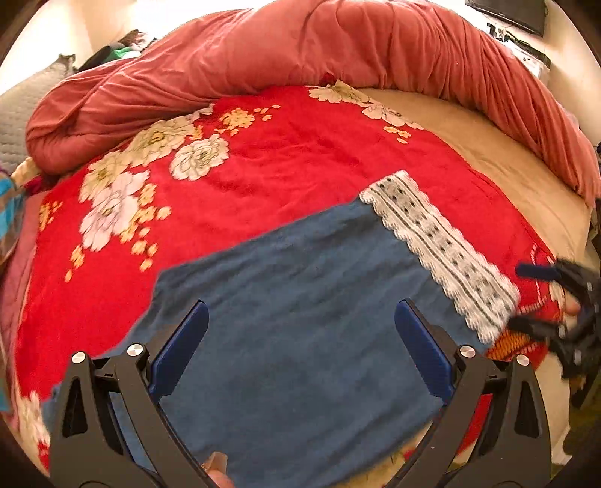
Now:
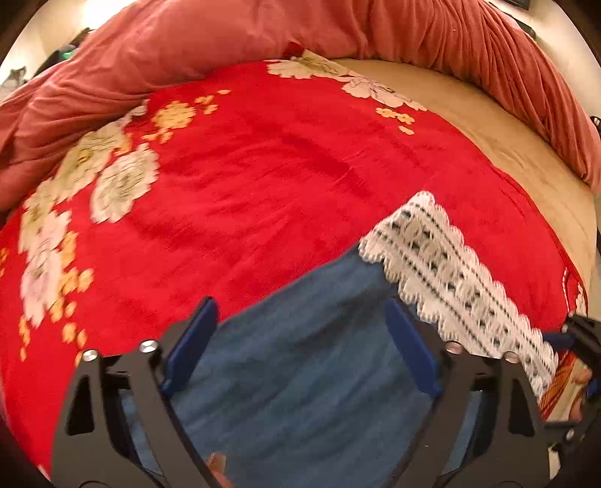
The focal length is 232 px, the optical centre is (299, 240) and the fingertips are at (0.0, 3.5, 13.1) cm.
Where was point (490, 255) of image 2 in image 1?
[452, 214]
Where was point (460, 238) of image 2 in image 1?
[426, 198]
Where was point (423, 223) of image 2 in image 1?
[398, 185]
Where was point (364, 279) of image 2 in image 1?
[361, 211]
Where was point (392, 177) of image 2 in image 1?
[386, 167]
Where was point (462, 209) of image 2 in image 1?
[435, 188]
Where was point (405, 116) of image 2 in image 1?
[404, 132]
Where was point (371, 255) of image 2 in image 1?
[366, 199]
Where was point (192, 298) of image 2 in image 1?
[254, 221]
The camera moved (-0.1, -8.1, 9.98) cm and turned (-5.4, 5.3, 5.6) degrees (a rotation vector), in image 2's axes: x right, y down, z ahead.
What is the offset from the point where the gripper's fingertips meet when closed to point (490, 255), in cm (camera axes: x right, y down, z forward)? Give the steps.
Match in image 1: (452, 214)
Lens distortion: too large to triangulate
Depth by eye: about 14.3 cm
Right of the camera: about 15.7 cm
Down from the camera: about 1.2 cm
From the fingertips = (right, down, depth) - fingertips = (15.7, 1.2, 14.3) - (0.0, 3.5, 13.1) = (15.7, -2.3, 1.2) cm
Between the fingers? no
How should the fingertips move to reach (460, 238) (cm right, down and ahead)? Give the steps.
Match in image 1: (426, 198)
Lens distortion: too large to triangulate
Depth by eye: about 13.7 cm
Right of the camera: about 11.5 cm
Down from the camera: about -0.1 cm
From the fingertips = (right, down, depth) - fingertips = (11.5, -0.1, 13.7) - (0.0, 3.5, 13.1) = (11.5, -3.6, 0.6) cm
Between the fingers? no
